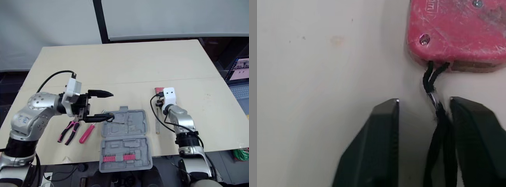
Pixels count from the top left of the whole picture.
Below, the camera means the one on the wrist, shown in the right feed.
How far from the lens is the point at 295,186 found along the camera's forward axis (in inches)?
3.81

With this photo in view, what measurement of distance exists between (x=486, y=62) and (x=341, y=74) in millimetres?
66

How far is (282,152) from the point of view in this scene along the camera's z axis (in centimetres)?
10.2

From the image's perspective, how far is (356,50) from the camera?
0.385 feet

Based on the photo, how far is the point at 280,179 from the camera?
98 mm

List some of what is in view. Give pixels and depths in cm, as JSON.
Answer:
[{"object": "flat red tape measure", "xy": [471, 11], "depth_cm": 10.0}]

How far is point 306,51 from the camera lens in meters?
0.12

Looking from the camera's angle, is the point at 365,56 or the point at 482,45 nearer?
the point at 482,45

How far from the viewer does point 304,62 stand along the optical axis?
0.12 metres

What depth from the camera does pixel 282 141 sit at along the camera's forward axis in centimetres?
10.4

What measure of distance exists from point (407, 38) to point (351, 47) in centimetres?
3.2

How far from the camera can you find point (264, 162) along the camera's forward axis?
3.99 inches

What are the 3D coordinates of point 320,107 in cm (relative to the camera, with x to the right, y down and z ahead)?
(-2.7, 0.6, 10.8)

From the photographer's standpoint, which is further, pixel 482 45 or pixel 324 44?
pixel 324 44

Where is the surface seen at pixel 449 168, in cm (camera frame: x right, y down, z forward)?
(2.6, 2.9, 8.9)

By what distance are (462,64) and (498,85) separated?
0.067ft

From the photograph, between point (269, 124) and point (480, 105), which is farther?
point (269, 124)

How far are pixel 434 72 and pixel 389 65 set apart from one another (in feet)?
0.07
